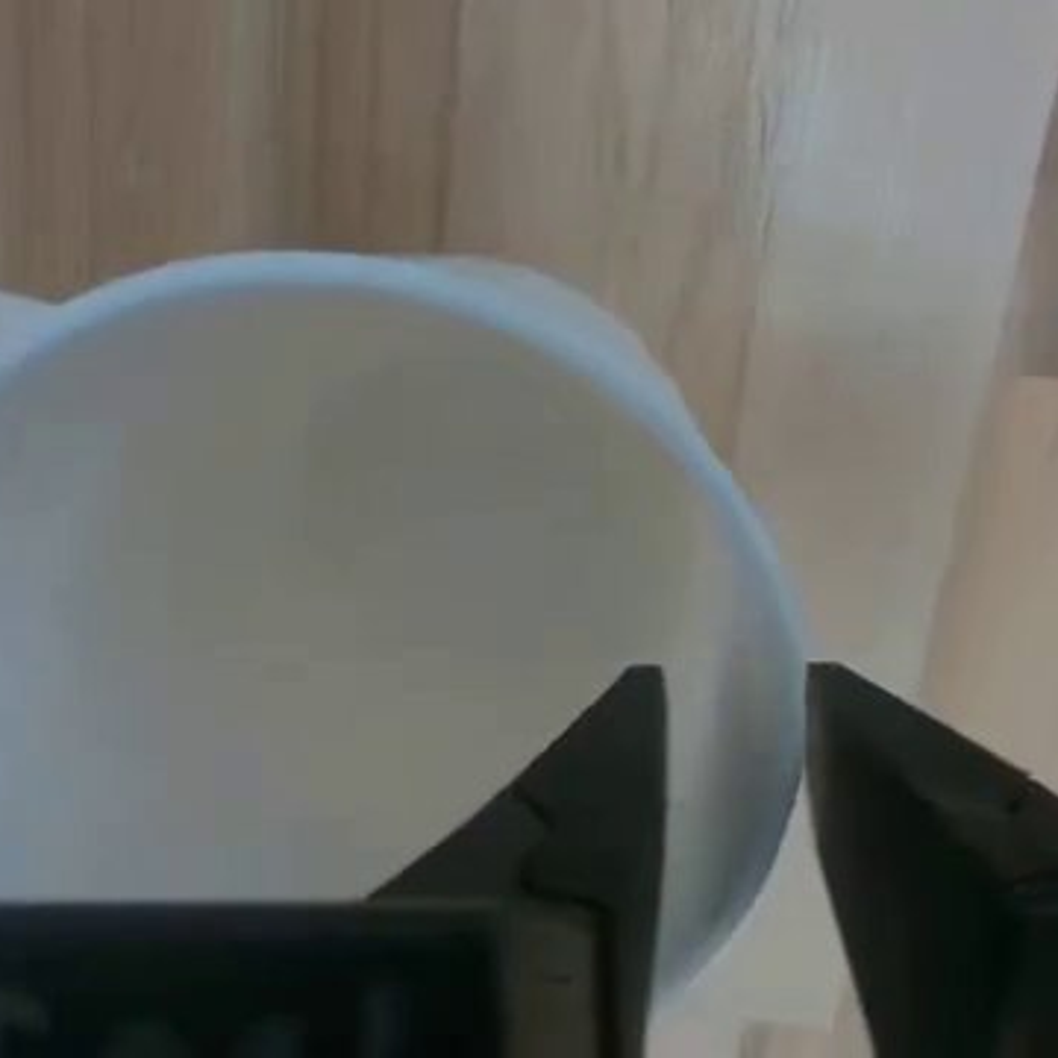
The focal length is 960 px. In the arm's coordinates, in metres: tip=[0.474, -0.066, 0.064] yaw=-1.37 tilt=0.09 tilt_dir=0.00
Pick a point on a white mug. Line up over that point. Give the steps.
White mug: at (386, 512)
Where the gripper would land: (732, 695)
Gap right in the picture ≈ -0.051 m
Gap up in the picture ≈ 0.008 m
Picture right, in the arm's axes = (cos(yaw), sin(yaw)) = (cos(-1.37), sin(-1.37)) = (0.199, -0.980)
Picture up, in the arm's axes = (-sin(yaw), cos(yaw)) = (0.980, 0.199)
Move = gap right × picture right + gap up × picture up = -0.051 × (0.199, -0.980) + 0.008 × (0.980, 0.199) = (-0.002, 0.052) m
Goal = tip + move = (0.474, -0.066) + (-0.002, 0.052) = (0.472, -0.014) m
Distance to move = √((-0.002)² + 0.052²) = 0.052 m
Lined up before the move (within 0.02 m)? 0.052 ≥ 0.02, so no
